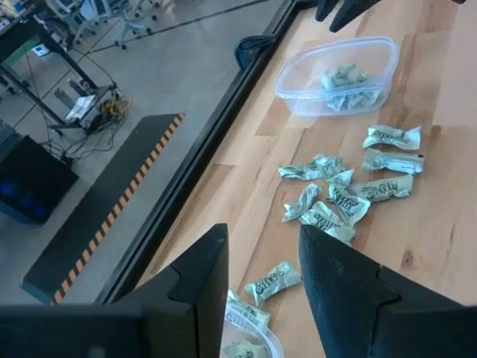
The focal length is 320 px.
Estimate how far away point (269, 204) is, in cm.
36.8
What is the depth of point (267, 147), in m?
0.429
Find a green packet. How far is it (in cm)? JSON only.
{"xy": [398, 162], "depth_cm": 30.9}
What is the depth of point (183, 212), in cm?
42.9
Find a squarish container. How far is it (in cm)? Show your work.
Location: (370, 53)
Edges: (276, 82), (392, 73)
Size in the image = √((392 − 276)² + (82 − 73)²) = 116 px
True size ≈ 14.6 cm
Distance = focal length × true size ÷ size in the image = 320 × 14.6 ÷ 116 = 40.3 cm
